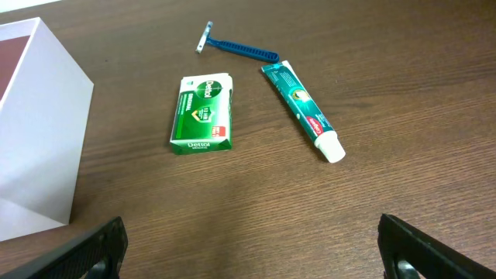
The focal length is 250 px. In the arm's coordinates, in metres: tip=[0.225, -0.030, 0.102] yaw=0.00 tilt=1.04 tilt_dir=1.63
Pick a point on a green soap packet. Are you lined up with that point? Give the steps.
Green soap packet: pixel (201, 114)
Going straight down, the gripper lands at: (260, 272)
Offset right in the image ≈ -0.053 m
Offset up in the image ≈ 0.136 m
Image right, in the arm's axes = (cos(yaw), sin(yaw)) = (cos(0.00), sin(0.00)) = (1.000, 0.000)
Image up, in the arm's axes = (-sin(yaw), cos(yaw)) = (0.000, 1.000)
Move = offset right · image right + offset up · image up = -0.053 · (1.000, 0.000) + 0.136 · (0.000, 1.000) = (-0.053, 0.136) m
Goal = tip + move = (0.225, -0.030) + (-0.053, 0.136) = (0.172, 0.106) m
Length of the move = √((-0.053)² + 0.136²) = 0.146 m
Lined up (within 0.02 m)? 0.146 ≥ 0.02, so no
